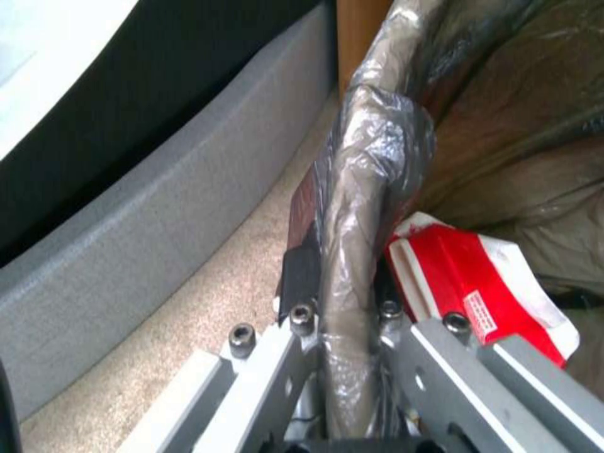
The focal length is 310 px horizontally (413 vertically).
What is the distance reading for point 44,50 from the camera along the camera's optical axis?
10.27 inches

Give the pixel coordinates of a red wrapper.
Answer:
(479,282)

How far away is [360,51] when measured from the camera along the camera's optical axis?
1.904ft

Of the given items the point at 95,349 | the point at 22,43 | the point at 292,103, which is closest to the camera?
the point at 22,43

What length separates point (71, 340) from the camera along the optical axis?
40.4 cm

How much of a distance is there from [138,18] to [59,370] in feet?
1.197

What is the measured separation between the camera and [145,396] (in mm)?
428

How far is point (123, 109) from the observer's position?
329 mm

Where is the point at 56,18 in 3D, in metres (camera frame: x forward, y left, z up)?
(0.259, 0.208, 0.133)

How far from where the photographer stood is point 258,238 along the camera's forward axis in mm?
526

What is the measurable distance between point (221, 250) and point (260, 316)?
0.385 ft

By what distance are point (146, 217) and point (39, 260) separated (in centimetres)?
11.5

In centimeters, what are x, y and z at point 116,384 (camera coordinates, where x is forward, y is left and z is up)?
(43.7, 26.7, -16.9)

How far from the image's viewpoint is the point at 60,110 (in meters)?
0.283

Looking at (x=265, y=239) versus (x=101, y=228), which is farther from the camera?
(x=265, y=239)

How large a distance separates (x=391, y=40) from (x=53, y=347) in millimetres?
476

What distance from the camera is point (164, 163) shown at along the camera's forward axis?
39.5cm

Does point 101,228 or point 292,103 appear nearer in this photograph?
point 101,228
